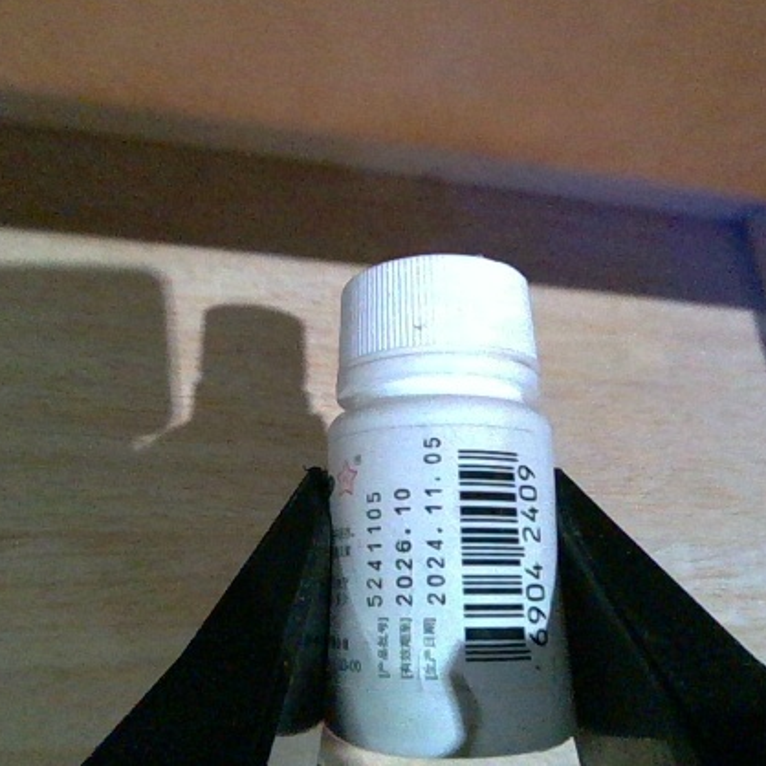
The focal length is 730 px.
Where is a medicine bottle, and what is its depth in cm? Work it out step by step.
Pixel: (437, 512)
Endpoints: (330, 506), (556, 506)
Size in the image = 556 − 330 = 226 px
Real size ≈ 2.7 cm
Distance = focal length × real size / size in the image = 730 × 2.7 / 226 = 8.7 cm
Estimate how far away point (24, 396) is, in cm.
17.5
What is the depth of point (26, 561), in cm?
16.1
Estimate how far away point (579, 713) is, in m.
0.083
